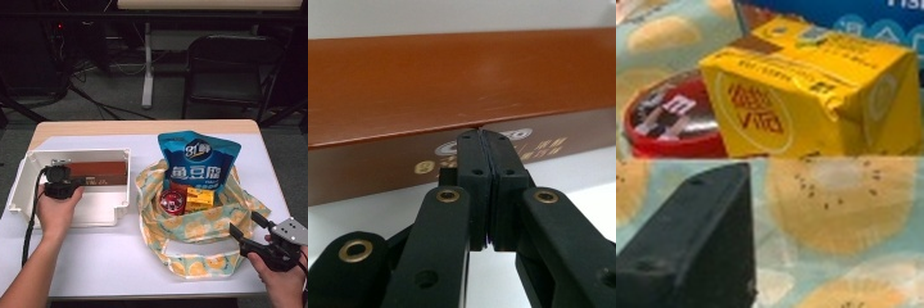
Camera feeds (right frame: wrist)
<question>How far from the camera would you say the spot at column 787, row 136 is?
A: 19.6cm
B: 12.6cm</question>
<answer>A: 19.6cm</answer>
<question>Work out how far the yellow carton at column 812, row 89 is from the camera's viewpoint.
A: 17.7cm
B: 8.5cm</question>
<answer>A: 17.7cm</answer>
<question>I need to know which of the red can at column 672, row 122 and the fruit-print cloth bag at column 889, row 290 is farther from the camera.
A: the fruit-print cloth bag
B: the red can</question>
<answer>B: the red can</answer>
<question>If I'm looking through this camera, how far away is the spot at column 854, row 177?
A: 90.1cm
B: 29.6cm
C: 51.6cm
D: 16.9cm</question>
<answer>D: 16.9cm</answer>
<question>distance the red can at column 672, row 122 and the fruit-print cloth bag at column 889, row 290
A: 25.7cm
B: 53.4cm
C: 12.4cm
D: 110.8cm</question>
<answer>C: 12.4cm</answer>
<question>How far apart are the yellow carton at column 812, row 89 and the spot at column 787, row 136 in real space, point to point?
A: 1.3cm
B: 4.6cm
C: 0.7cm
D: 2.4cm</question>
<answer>D: 2.4cm</answer>
